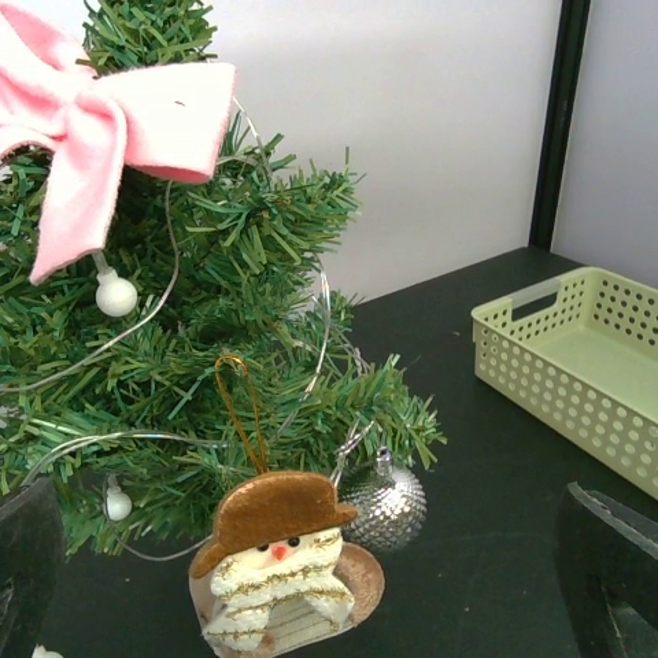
Camera view: the santa ornament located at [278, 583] left or right of the gripper? -> left
sideways offset the pink felt bow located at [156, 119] vs gripper
[meters] Use signs: + is right. -> -0.049
how far do I still have to push forward to be even with the tree
[meters] -> 0.121
